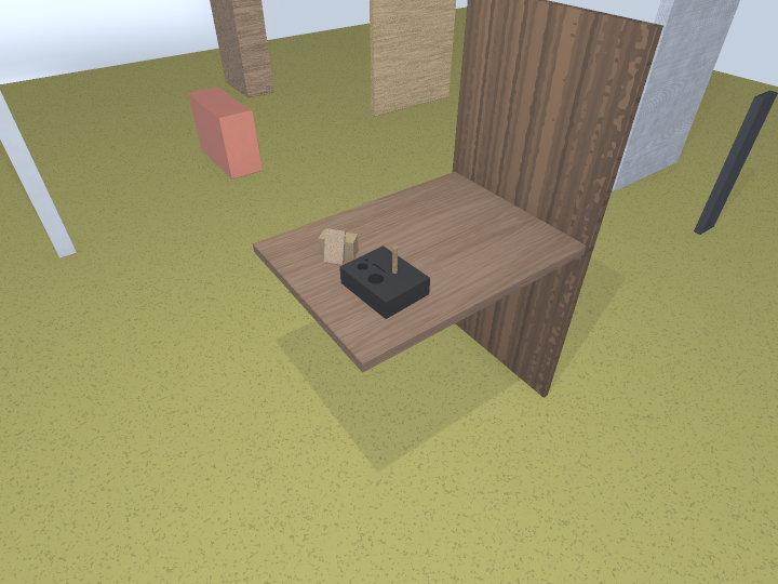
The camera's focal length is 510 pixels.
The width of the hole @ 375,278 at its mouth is 3.7 cm.
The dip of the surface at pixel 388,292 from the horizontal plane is 1 degree.
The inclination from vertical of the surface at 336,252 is 22 degrees.
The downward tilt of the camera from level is 40 degrees.
